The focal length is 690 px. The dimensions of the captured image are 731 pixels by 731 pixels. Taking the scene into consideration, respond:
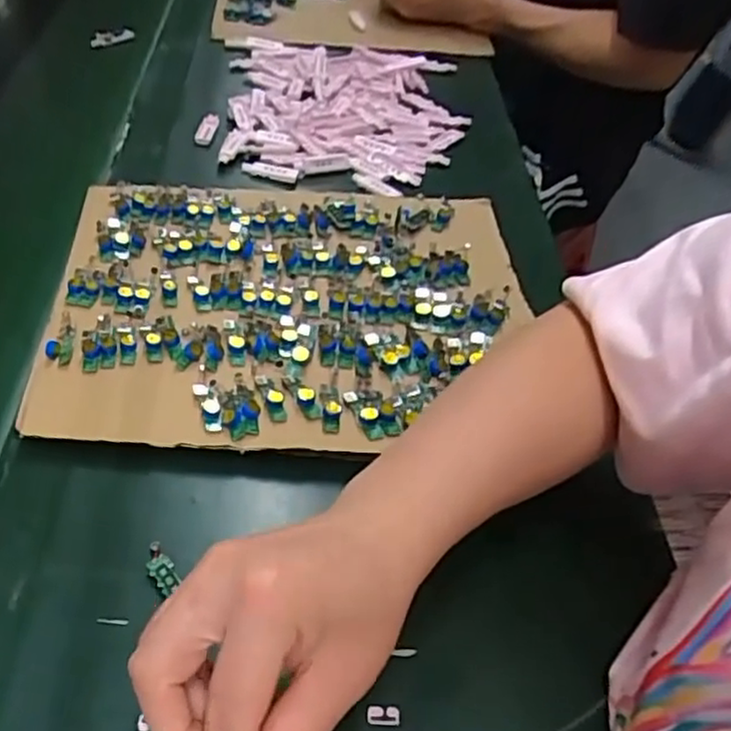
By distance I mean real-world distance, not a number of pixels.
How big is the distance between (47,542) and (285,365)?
0.194 meters

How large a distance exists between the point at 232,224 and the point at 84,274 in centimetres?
12.9

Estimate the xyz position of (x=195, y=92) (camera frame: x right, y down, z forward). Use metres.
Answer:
(-0.195, -0.296, 0.788)

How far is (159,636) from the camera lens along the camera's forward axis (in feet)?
0.741

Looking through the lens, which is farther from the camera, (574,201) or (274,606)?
(574,201)

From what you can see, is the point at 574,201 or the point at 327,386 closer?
the point at 327,386

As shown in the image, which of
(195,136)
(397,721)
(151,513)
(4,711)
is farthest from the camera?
(195,136)

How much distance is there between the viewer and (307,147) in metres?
0.733

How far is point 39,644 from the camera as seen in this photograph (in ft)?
1.025

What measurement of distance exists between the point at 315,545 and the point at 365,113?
25.42 inches

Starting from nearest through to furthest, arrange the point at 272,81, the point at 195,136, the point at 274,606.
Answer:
1. the point at 274,606
2. the point at 195,136
3. the point at 272,81

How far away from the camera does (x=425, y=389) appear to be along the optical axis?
473 millimetres

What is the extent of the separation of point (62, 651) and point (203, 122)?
0.587 meters

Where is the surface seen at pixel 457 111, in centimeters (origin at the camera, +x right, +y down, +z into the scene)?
(8.5, -27.1, 85.7)

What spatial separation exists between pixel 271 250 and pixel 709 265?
316 mm

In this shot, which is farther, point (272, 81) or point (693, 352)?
point (272, 81)

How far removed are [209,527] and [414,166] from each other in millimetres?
484

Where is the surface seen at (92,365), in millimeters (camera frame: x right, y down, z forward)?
(-185, -1, 445)

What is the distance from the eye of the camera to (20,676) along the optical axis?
29.8 cm

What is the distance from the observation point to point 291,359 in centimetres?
47.3

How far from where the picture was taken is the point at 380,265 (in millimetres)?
575

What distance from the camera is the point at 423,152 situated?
0.776 meters

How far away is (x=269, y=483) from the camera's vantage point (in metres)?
0.433
